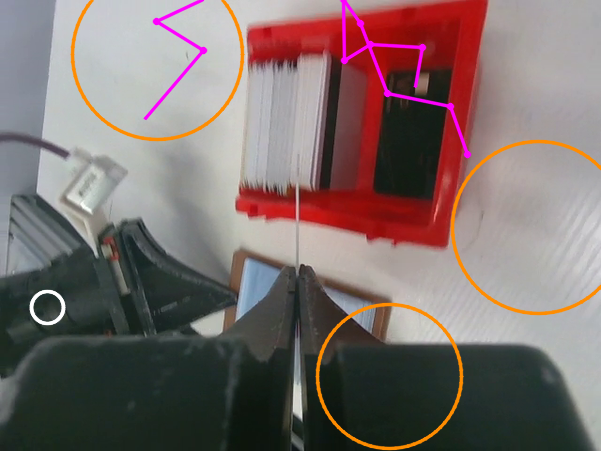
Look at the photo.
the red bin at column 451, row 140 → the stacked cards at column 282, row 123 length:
0.114 metres
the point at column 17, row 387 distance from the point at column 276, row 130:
0.232 metres
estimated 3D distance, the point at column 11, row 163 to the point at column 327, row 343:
0.727 metres
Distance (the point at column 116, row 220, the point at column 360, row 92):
0.358 metres
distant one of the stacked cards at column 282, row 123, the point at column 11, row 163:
The point at column 11, row 163
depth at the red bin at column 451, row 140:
0.176 metres
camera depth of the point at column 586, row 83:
0.204 metres
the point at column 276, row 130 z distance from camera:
0.249 metres
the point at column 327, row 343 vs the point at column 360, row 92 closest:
The point at column 327, row 343
